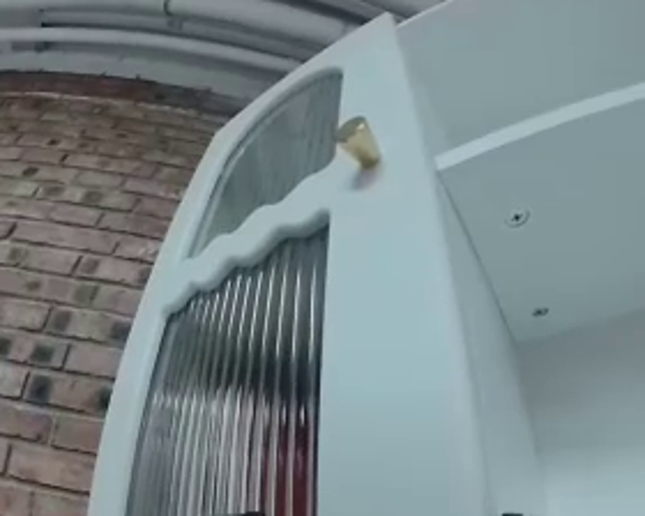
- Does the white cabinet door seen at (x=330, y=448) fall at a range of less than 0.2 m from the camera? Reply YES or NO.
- YES
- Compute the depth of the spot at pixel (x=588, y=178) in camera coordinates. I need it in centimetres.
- around 17 cm
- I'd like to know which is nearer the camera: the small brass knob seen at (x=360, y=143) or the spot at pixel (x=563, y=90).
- the small brass knob seen at (x=360, y=143)
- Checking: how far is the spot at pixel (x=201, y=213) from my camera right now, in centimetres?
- around 37 cm
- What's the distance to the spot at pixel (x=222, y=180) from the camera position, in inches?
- around 16 in
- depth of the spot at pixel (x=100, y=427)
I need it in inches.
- around 18 in
